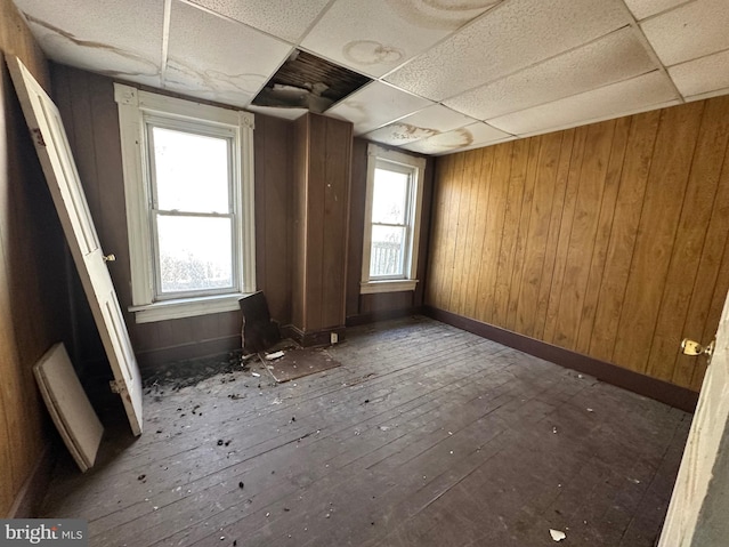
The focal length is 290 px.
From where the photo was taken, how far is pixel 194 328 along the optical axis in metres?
2.71

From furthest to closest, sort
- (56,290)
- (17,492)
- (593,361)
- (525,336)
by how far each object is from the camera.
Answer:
(525,336)
(593,361)
(56,290)
(17,492)

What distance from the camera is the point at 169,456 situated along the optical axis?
5.31ft

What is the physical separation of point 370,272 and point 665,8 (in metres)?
3.13

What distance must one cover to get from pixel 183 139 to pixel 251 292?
1495 mm

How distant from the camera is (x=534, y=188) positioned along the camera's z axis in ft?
10.2

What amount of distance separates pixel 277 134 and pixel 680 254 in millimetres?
3599

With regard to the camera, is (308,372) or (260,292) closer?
(308,372)

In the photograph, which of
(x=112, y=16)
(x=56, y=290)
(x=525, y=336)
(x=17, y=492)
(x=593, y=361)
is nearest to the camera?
(x=17, y=492)

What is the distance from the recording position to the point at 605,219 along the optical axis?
262cm

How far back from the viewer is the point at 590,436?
1.93 m

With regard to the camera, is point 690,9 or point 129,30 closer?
point 690,9

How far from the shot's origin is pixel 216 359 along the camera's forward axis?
2.75m

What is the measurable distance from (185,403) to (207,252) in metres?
1.34

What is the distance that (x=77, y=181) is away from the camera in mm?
1960

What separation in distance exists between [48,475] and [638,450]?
3.27 m

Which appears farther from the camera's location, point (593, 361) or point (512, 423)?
point (593, 361)

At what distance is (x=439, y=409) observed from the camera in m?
2.15

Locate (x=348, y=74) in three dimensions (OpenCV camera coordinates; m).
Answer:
(-0.12, -1.49, 2.20)

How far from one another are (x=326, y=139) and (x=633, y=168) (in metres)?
2.69

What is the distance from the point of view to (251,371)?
100 inches

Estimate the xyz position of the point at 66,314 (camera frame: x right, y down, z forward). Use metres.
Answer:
(-2.10, 0.29, 2.06)

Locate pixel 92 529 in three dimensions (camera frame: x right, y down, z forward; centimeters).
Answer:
(-113, 107, 122)
